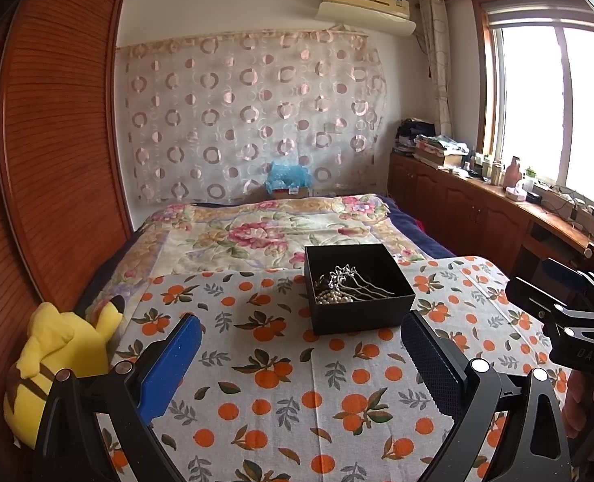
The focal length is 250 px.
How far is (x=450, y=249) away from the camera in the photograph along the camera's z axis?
60.37 inches

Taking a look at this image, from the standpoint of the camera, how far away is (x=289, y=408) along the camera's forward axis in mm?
213

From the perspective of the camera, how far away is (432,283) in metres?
0.382

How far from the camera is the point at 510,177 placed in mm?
1118

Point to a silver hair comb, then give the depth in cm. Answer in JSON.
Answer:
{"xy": [349, 279], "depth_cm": 35.3}

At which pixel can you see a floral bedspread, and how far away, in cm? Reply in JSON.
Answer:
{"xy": [270, 228], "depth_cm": 123.8}

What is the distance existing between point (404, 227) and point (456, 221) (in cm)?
56.4

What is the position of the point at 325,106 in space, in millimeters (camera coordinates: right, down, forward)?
(235, -1144, 1899)

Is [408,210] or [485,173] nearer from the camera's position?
[485,173]

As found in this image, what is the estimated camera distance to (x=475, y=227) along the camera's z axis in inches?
50.43

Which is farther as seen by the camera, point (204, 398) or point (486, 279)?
point (486, 279)

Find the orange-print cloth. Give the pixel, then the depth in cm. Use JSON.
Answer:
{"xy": [286, 382], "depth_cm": 24.2}

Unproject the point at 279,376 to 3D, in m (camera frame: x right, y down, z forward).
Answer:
(-0.020, 0.151, 0.248)

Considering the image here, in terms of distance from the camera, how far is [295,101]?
185.0cm

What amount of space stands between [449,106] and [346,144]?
1.047m

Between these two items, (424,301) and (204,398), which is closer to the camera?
(204,398)

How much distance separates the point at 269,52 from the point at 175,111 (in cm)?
90.2

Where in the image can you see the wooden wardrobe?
(51, 151)

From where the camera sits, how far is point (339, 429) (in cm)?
19.0

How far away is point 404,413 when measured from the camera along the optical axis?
19.6 cm

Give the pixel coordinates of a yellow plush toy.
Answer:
(63,350)

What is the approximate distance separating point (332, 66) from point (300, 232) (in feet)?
5.131
